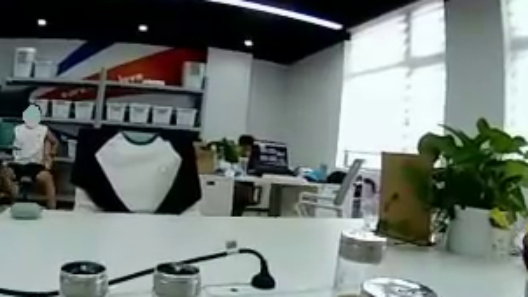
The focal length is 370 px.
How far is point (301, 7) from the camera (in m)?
3.827
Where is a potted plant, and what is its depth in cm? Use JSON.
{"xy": [483, 172], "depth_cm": 76.9}
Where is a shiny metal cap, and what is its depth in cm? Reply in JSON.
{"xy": [175, 280], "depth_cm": 31.1}
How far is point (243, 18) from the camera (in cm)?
455.6
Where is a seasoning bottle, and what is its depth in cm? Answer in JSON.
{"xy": [83, 285], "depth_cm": 28.1}
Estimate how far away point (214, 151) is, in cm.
299.1
